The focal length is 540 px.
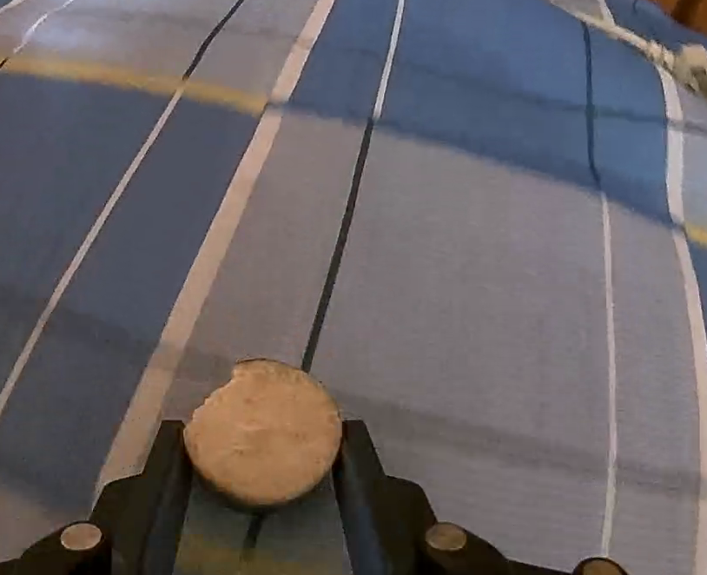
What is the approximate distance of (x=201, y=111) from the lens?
0.625 feet

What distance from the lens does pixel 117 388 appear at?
13.1cm

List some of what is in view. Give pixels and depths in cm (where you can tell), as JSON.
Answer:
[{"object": "plug", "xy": [699, 69]}, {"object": "blue checked cloth", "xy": [447, 252], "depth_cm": 17.1}]

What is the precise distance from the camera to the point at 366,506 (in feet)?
0.285

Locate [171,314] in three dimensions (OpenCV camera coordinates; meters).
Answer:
(-0.051, 0.008, 0.146)

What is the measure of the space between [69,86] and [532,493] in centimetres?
22.6

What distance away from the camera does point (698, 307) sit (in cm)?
17.5

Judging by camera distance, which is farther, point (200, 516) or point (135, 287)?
point (135, 287)

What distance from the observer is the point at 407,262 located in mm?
167

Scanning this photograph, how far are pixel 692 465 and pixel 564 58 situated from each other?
177 millimetres

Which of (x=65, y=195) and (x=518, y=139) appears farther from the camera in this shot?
(x=518, y=139)

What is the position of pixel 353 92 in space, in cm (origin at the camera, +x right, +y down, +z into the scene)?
(0.2, -7.8, 20.6)

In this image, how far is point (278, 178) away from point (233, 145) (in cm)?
2.3

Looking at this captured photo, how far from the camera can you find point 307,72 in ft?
0.687

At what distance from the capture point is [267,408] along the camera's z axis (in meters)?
0.111

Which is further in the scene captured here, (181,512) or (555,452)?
(555,452)

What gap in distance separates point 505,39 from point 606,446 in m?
0.182

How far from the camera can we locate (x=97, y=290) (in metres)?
0.146
